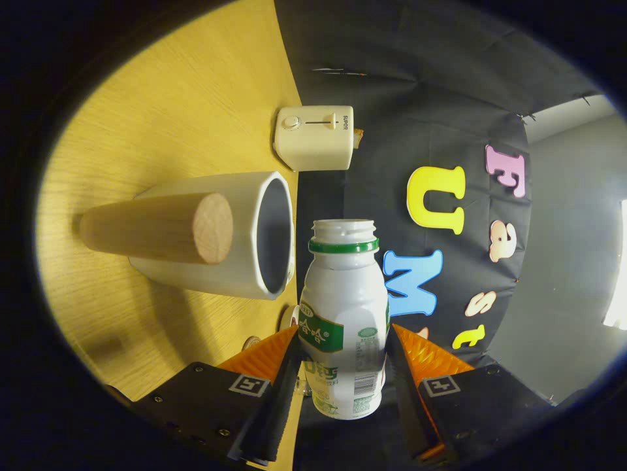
Tell me how far into the scene the white cup @ [240, 235] sits, measured from the camera.
A) 64 millimeters
B) 137 millimeters
C) 94 millimeters
Answer:
C
how far away is the surface at [228, 256] from the camera in this shot
A) 94 millimeters
B) 17 millimeters
C) 53 millimeters
D) 30 millimeters
Answer:
A
Please report the distance between the lens and the bottle @ [342, 314].
A) 97 millimeters
B) 162 millimeters
Answer:
A
